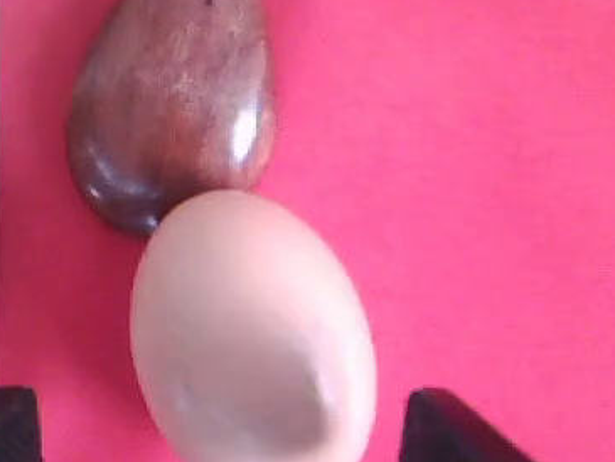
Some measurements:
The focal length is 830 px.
[request] What's the straight-line gap from fingertip to the spoon?
[reply] 6.6 cm.
[request] TCP to the egg, side/vertical/depth components?
[reply] Right by 0.5 cm, up by 0.7 cm, forward by 1.6 cm.
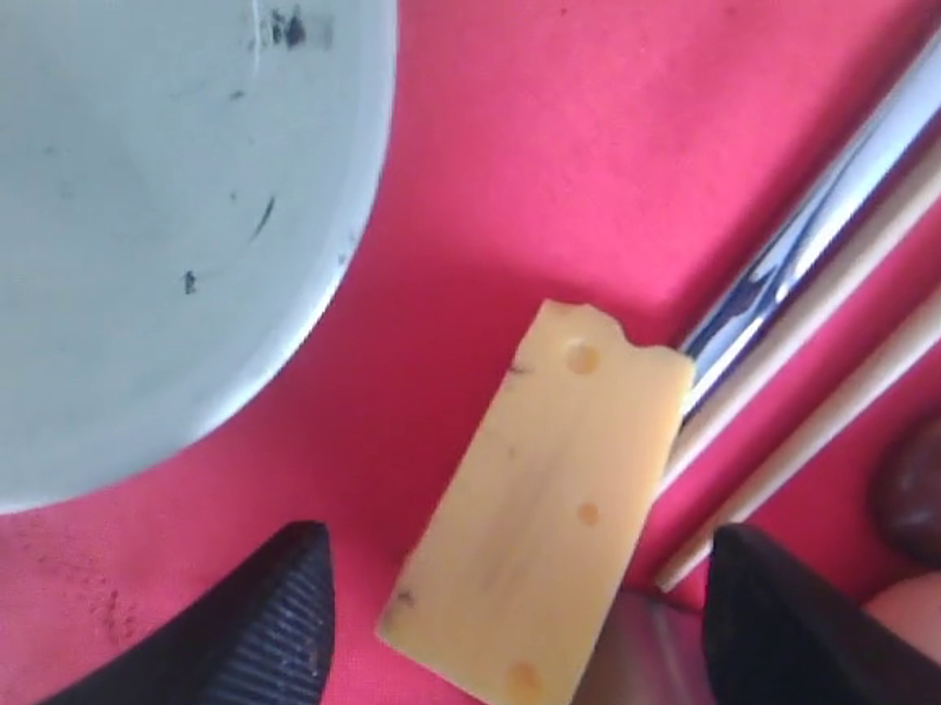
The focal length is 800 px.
[request] What's the straight-line gap from fingertip to the chopsticks at [878, 250]?
[reply] 9.0 cm.
[request] TCP to the metal knife at [764, 276], side/vertical/depth components?
[reply] Right by 4.6 cm, up by 3.5 cm, forward by 4.6 cm.
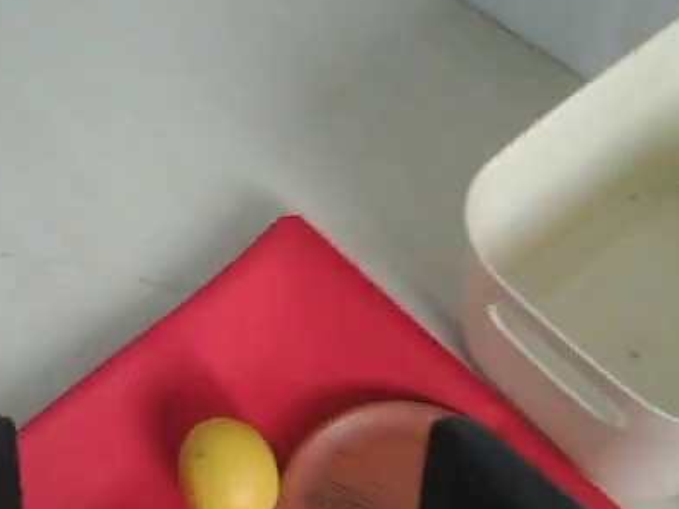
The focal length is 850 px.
[request] What's the straight-line gap from fingertip to the lemon?
[reply] 36.5 cm.
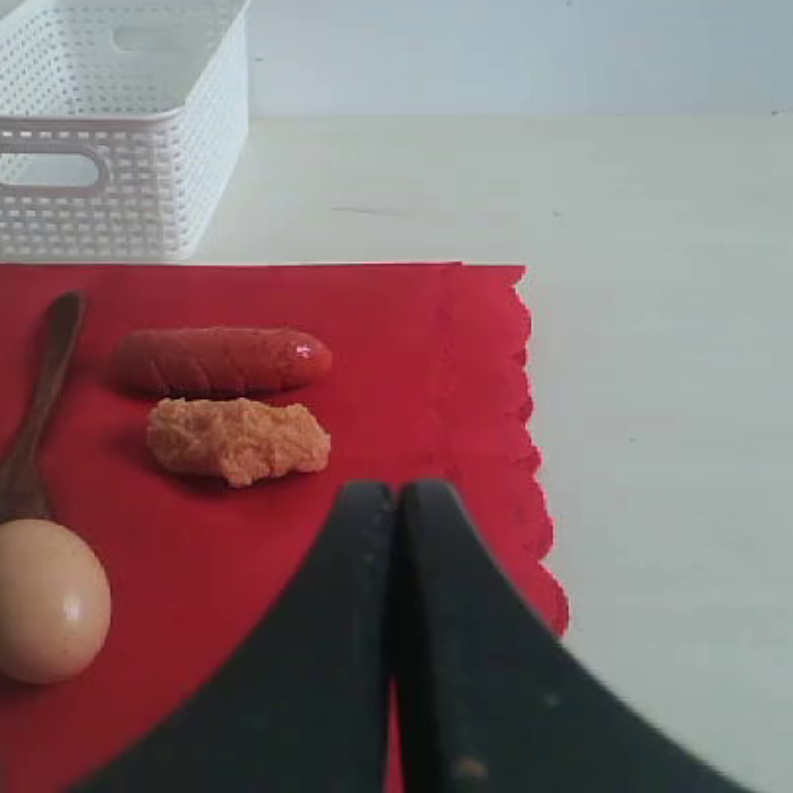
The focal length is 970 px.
[request] What's the straight-line gap from fingertip to the red cloth at [414, 323]?
[reply] 33.2 cm.
